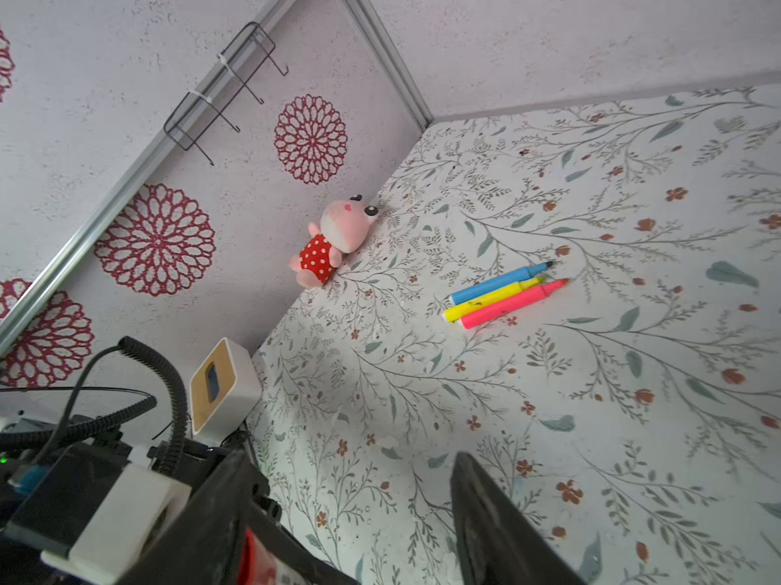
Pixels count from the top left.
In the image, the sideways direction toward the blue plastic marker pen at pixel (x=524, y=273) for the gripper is right.
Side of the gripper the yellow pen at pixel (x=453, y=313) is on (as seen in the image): right
